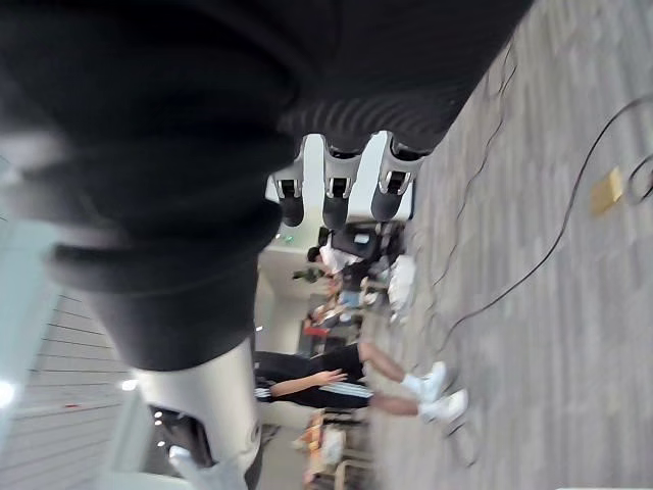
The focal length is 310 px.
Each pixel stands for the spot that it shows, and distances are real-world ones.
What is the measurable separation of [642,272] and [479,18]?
1.067 meters

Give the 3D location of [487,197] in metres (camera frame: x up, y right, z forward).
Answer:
(0.323, 0.898, 1.629)

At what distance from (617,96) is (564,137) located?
0.220 metres

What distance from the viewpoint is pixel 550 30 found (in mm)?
1218

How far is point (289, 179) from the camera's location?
148mm

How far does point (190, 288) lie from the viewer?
0.082 metres

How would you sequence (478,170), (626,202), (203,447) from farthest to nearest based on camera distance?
(478,170)
(626,202)
(203,447)

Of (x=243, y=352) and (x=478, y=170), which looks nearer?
(x=243, y=352)

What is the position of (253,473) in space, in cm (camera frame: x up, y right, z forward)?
(-11.9, -3.6, 17.1)

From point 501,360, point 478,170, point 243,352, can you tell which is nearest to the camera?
point 243,352

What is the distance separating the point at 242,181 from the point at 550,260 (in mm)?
1363

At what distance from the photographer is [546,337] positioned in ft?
3.584

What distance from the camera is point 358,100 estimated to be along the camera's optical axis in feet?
0.221

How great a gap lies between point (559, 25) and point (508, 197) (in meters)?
0.680

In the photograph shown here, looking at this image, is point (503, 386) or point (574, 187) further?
point (503, 386)

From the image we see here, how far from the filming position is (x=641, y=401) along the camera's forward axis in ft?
2.396

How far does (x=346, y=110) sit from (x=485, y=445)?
1.760 meters

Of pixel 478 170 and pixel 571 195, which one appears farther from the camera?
pixel 478 170

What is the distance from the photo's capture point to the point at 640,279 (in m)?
0.772

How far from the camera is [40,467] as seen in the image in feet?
6.320

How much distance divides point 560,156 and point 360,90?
4.633ft

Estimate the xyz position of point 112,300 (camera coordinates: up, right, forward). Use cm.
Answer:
(-1.1, -5.2, 7.9)

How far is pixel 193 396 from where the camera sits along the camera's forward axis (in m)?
0.123
